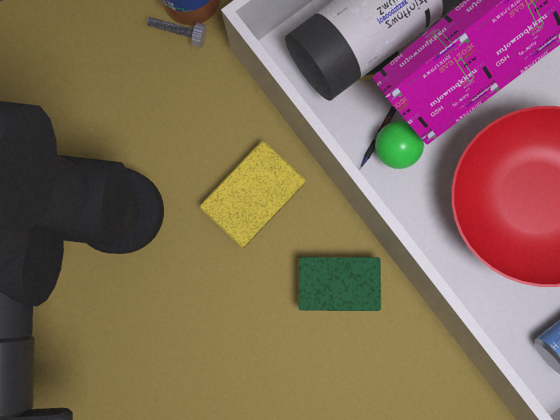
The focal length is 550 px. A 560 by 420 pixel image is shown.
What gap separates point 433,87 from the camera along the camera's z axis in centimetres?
56.6

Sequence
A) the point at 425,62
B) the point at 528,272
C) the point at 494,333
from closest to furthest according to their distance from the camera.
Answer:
the point at 425,62 → the point at 528,272 → the point at 494,333

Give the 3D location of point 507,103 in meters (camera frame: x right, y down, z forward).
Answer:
(0.284, -0.133, 0.692)

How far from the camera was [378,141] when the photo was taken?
652 mm

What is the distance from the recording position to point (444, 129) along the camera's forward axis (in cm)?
60.9

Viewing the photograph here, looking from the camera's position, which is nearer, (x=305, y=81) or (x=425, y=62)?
(x=425, y=62)

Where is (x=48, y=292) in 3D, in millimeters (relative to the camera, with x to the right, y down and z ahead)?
(-206, 73, 492)

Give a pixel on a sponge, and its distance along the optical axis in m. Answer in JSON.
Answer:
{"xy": [252, 193], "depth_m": 0.664}

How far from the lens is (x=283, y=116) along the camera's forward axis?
2.259 feet

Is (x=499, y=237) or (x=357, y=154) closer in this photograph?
(x=499, y=237)

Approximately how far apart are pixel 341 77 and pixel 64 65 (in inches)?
14.05

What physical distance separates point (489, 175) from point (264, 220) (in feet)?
0.86

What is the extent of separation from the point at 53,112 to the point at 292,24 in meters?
0.32

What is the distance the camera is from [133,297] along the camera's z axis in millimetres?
679

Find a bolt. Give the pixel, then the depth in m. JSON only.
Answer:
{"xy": [193, 33], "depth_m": 0.676}

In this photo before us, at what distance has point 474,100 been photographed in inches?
23.29

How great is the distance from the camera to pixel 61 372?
0.67 m

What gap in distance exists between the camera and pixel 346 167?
0.57 m

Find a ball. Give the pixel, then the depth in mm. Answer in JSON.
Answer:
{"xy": [399, 145], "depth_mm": 633}

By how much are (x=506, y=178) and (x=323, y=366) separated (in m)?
0.31
